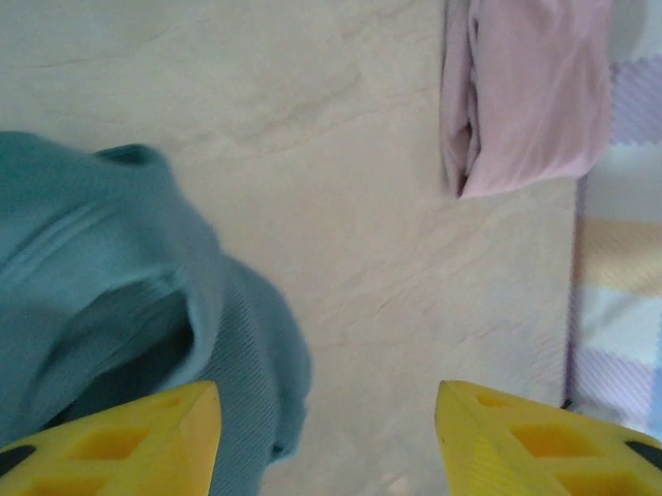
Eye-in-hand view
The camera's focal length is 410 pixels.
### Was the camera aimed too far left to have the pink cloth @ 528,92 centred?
Yes.

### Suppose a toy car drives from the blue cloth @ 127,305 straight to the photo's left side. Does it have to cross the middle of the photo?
No.

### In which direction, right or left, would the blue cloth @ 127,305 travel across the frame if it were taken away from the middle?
Left.

